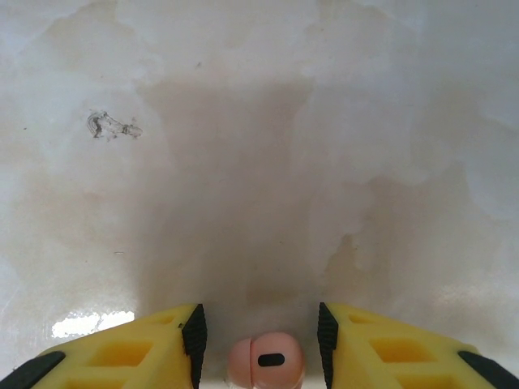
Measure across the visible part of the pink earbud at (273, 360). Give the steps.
Physical span ~ 2.1 cm
Opposite edges: (229, 360), (303, 360)
Apparent span = 303 - 229 = 74 px
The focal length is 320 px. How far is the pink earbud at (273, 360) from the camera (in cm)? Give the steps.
Distance from the camera = focal length * physical span / apparent span = 320 * 2.1 / 74 = 9.1 cm
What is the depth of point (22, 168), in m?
0.085
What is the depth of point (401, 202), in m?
0.091
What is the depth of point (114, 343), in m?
0.069
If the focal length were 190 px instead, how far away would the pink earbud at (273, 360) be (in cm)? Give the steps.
Distance from the camera = focal length * physical span / apparent span = 190 * 2.1 / 74 = 5.4 cm
